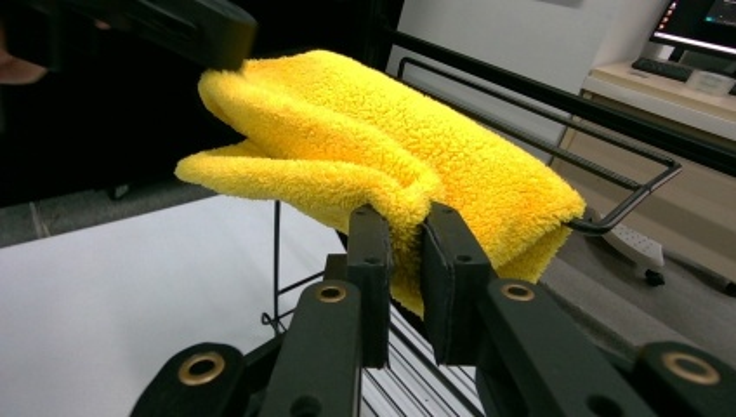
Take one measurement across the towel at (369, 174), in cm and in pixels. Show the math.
Real span ~ 15.3 cm
Edge pixels: (201, 77), (540, 272)
Span in pixels = sqrt((540 - 201)**2 + (272 - 77)**2) = 391 px
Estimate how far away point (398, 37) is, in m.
1.30
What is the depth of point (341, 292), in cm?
6.6
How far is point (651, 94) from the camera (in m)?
1.05
